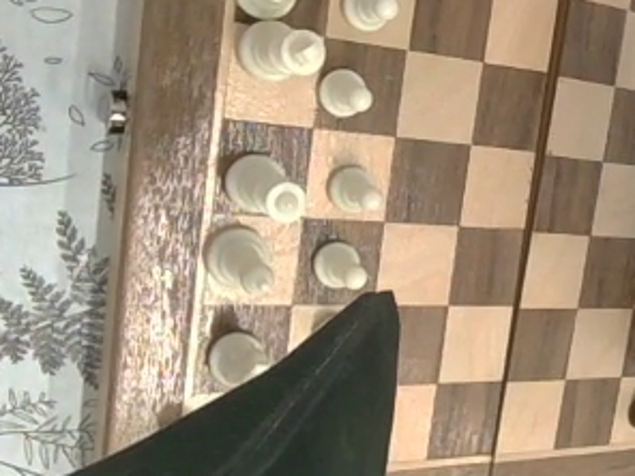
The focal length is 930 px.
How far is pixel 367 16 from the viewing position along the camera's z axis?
304 millimetres

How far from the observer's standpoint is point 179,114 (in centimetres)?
30.4

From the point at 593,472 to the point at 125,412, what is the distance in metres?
0.195

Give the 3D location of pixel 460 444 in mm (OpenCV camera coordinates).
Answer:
(56, 81, 362)

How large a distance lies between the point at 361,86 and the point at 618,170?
123mm

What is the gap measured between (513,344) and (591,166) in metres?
0.077

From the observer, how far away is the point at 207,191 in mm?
312

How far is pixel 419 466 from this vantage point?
1.176 feet

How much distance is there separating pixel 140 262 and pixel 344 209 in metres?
0.066

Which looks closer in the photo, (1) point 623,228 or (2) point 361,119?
(2) point 361,119

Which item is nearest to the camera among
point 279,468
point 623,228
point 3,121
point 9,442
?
point 279,468

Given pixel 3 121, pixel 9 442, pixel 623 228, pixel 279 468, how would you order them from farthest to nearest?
pixel 623 228 → pixel 9 442 → pixel 3 121 → pixel 279 468

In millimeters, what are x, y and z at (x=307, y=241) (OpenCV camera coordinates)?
(-2, 1, 326)

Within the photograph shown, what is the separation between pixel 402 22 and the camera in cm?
31.8

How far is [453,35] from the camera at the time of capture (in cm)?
32.5

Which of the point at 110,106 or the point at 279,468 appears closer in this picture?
the point at 279,468

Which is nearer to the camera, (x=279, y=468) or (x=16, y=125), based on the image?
(x=279, y=468)

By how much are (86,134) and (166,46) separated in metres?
0.043

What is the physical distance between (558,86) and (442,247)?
76mm

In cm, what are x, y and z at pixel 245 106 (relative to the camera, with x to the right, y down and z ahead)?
(-2.1, -4.3, 31.0)

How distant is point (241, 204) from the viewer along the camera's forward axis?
0.310m

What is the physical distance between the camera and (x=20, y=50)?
0.311m

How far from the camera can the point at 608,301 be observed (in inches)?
14.63
